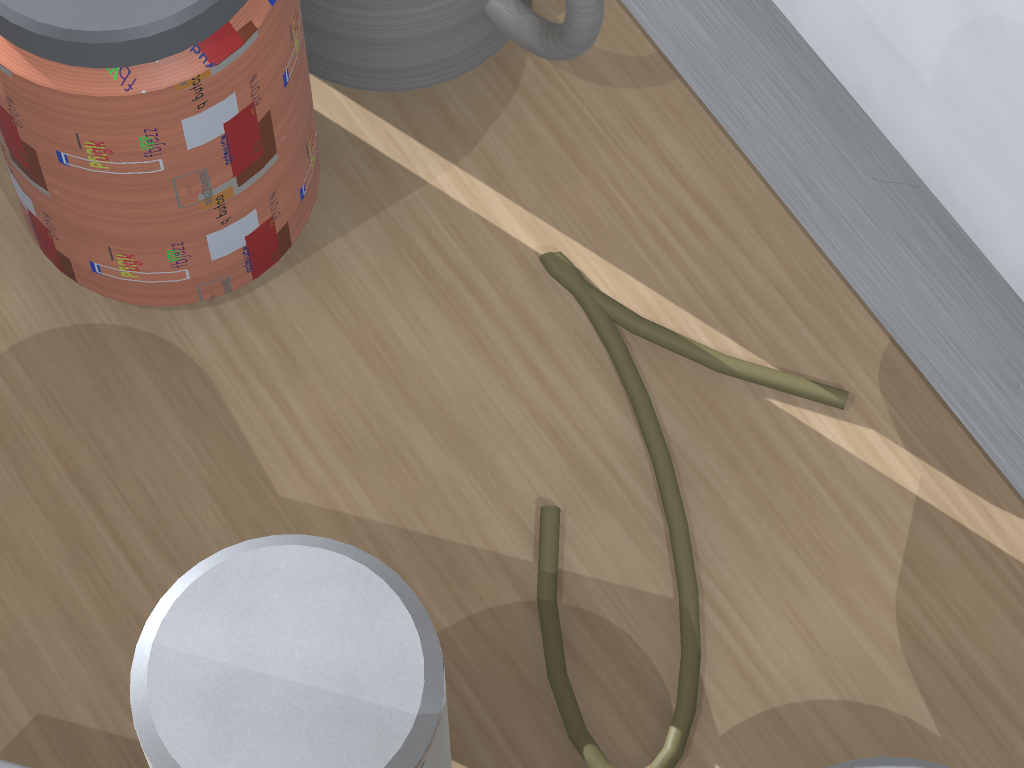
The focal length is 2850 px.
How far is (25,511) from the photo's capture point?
74.1cm

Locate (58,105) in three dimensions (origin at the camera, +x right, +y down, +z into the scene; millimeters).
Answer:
(-106, -65, 667)

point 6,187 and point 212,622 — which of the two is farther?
point 6,187

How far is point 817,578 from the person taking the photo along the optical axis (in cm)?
73.3

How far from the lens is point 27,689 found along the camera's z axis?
0.721 meters

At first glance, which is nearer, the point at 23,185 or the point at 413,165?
the point at 23,185

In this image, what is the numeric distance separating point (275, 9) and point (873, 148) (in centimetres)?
83.8

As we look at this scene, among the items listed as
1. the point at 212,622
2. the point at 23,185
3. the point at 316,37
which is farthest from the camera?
the point at 316,37

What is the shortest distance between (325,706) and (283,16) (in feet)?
0.588

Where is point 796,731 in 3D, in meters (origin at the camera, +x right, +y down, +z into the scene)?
(0.071, 0.087, 0.716)

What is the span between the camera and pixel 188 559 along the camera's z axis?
73.6cm

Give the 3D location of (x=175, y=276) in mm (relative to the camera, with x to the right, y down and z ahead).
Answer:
(-88, -28, 744)

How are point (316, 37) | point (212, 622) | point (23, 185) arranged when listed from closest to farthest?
point (212, 622), point (23, 185), point (316, 37)

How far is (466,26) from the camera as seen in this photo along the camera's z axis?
2.540 ft

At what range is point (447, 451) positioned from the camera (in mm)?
748

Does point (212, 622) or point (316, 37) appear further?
point (316, 37)

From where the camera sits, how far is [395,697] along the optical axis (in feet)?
1.943

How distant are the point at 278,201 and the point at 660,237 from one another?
107 millimetres

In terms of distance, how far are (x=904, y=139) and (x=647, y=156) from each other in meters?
0.695

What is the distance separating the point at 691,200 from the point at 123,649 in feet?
0.644

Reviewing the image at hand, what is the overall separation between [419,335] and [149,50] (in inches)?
5.56

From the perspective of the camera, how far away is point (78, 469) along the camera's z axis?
0.746m

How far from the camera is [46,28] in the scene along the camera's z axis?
0.644 m
